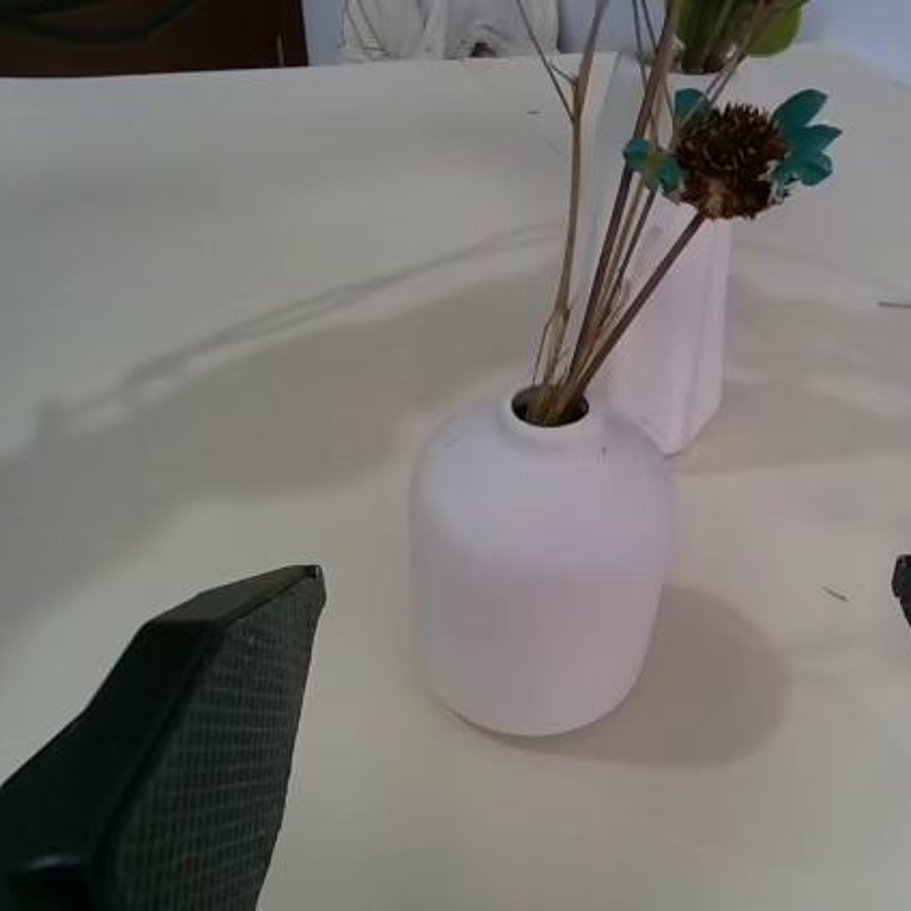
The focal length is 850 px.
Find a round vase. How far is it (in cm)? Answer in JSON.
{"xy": [544, 525], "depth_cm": 19.9}
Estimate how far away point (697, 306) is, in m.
0.309
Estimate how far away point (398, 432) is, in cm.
35.2
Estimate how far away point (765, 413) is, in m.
0.379
